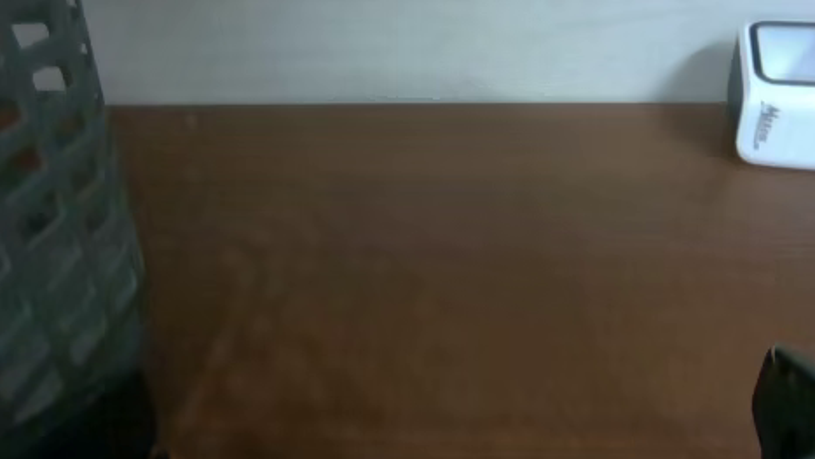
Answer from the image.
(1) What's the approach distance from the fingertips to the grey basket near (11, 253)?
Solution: 11.1 centimeters.
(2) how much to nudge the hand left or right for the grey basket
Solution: Left 16.4 centimeters.
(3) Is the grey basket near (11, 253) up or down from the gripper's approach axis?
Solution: Down.
